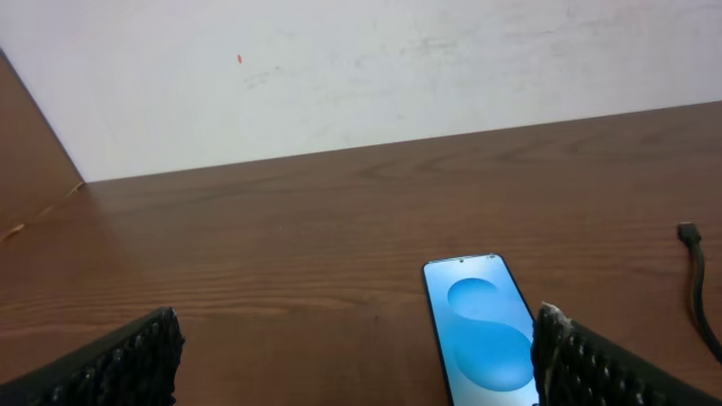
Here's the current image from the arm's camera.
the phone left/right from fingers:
3.6 inches right
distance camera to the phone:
11.3 inches
